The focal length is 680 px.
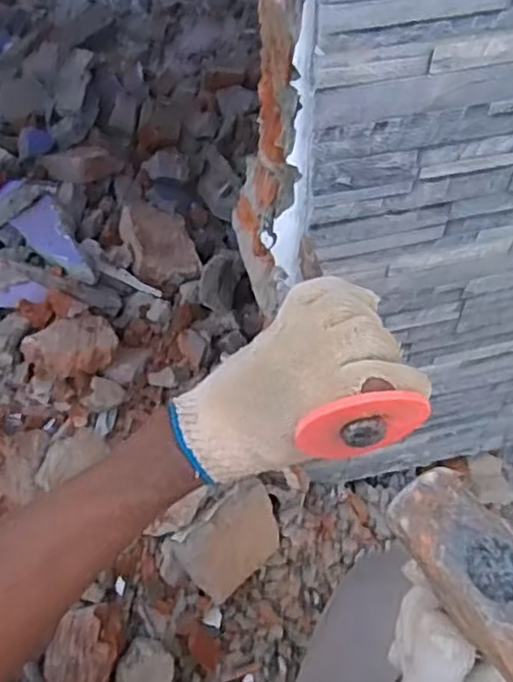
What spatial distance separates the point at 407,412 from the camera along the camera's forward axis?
1.300 feet

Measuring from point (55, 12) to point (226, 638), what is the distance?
137.8 centimetres

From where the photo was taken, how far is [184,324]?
90.2 centimetres

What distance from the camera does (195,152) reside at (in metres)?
1.24

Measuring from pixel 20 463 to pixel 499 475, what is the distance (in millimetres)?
652

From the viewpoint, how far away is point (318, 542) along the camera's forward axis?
0.88 metres

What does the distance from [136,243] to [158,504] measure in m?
0.59

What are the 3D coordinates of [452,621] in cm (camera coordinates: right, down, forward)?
(9.0, 12.9, 31.8)

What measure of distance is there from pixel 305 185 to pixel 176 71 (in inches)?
43.02

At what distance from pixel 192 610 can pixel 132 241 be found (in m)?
0.47

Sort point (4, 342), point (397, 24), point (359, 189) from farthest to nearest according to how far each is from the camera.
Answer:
point (4, 342) → point (359, 189) → point (397, 24)

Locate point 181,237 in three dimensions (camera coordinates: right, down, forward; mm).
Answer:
(-106, -147, 967)

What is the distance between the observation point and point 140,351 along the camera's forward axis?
872 mm

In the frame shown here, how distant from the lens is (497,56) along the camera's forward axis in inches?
15.83

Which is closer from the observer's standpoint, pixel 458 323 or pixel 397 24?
pixel 397 24

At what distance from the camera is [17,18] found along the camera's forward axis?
1.51m

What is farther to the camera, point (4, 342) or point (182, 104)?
point (182, 104)

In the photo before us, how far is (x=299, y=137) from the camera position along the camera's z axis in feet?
1.43

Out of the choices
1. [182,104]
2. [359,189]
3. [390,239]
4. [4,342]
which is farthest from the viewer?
[182,104]

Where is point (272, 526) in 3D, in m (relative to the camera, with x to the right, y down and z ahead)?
(0.019, 0.221, 0.835)

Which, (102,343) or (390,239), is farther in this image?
(102,343)

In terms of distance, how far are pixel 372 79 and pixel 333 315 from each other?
14.4cm

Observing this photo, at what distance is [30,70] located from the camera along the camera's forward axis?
139.5 centimetres
